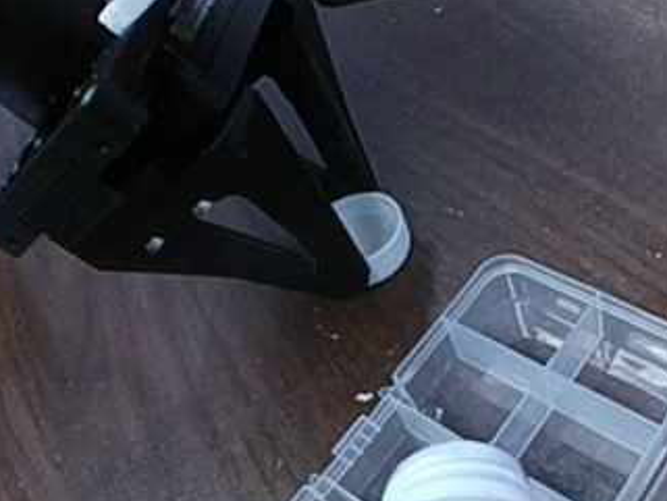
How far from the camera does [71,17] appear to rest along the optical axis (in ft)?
0.48

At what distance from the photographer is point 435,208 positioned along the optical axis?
229 millimetres

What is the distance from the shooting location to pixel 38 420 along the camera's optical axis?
0.23 m

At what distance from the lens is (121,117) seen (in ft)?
0.43

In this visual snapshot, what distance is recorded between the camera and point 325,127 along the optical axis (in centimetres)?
21.3

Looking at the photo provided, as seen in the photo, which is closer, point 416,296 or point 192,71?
point 192,71

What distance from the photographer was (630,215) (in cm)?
20.0

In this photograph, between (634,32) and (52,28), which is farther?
(634,32)

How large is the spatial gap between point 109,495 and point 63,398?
0.05 metres

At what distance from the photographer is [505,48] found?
27.4cm

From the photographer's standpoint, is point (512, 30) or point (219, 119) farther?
point (512, 30)

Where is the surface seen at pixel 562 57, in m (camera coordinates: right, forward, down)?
(0.087, 0.260, -0.077)

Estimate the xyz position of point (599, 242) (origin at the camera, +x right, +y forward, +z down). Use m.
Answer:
(0.078, 0.198, -0.003)

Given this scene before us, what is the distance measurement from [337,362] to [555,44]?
158 millimetres

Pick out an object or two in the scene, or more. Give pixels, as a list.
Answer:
- clear organiser box [555,383]

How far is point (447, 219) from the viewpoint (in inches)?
8.83

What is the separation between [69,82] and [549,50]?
18.8cm
